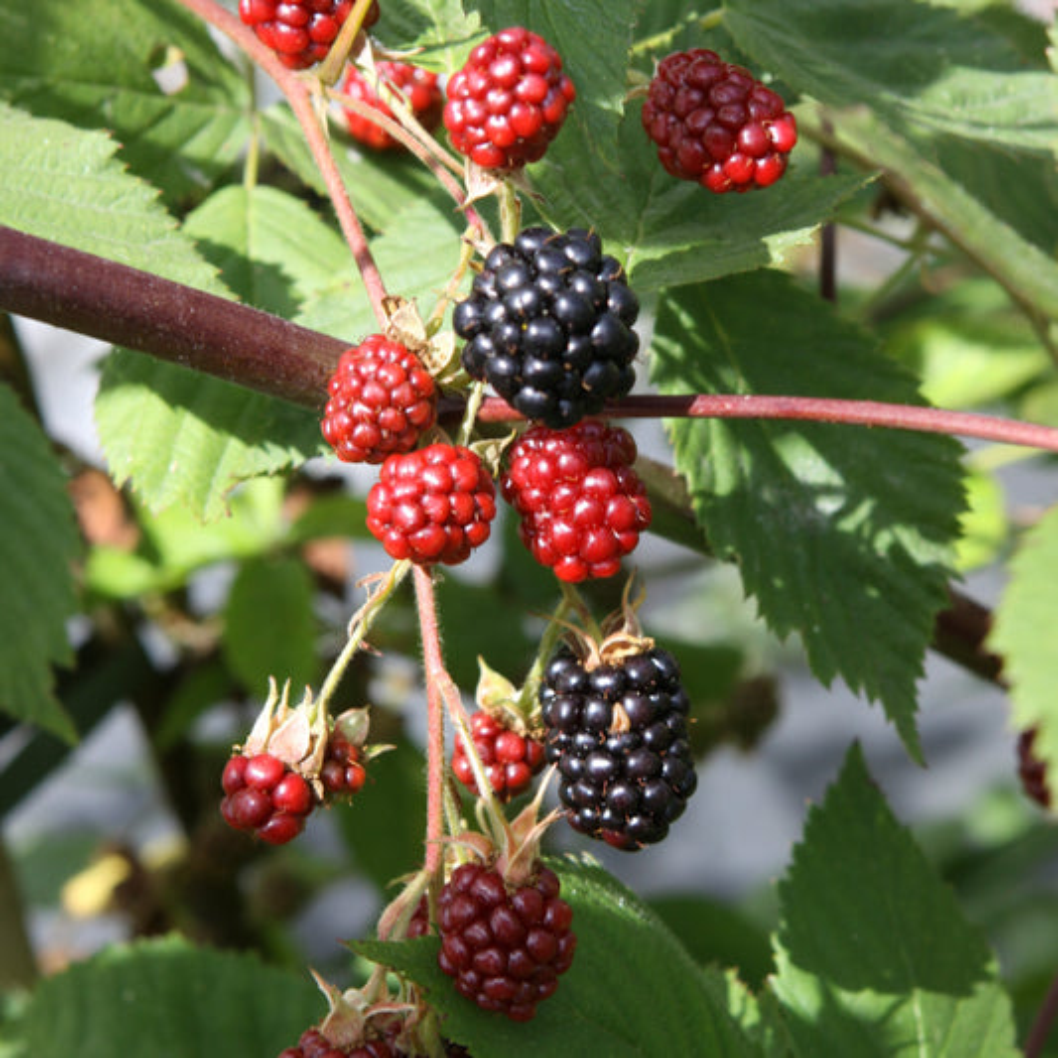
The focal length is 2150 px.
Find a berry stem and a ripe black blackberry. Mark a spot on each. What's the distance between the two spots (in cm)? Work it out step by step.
Berry stem: pixel (360, 632), depth ≈ 23.3 cm
Ripe black blackberry: pixel (618, 741), depth ≈ 23.5 cm
Offset across the image ≈ 3.1 cm
Depth offset = 23.5 - 23.3 = 0.2 cm
Total distance = √(offset across the image² + depth offset²) = √(3.1² + 0.2²) = 3.1 cm
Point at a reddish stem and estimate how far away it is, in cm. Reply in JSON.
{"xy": [433, 713], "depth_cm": 23.3}
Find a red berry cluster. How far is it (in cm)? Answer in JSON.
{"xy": [578, 497], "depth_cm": 22.8}
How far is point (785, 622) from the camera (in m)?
0.29
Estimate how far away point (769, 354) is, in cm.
30.6
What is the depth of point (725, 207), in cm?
27.7
